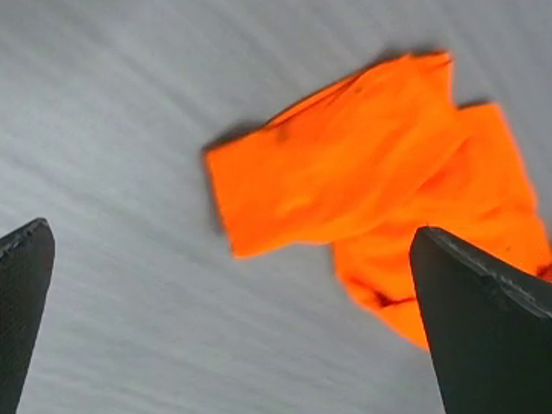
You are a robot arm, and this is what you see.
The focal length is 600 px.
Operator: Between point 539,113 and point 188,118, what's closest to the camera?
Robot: point 188,118
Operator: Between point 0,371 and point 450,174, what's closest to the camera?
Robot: point 0,371
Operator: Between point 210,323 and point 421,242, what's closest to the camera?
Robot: point 421,242
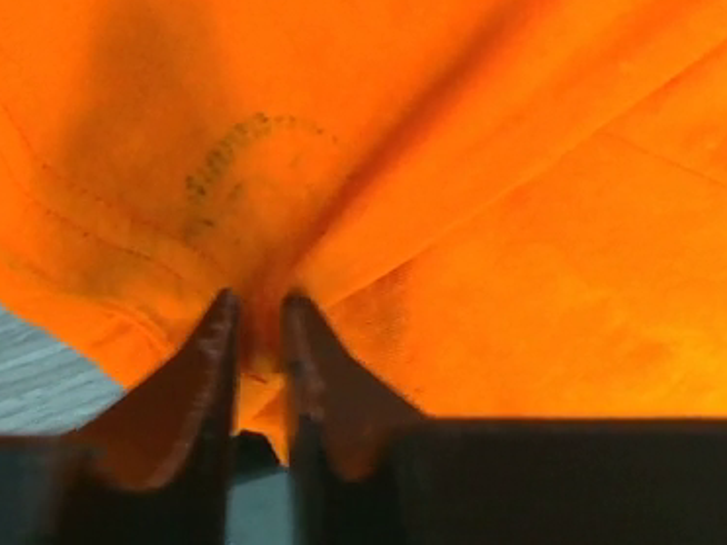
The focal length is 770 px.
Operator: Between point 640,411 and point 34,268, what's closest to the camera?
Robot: point 34,268
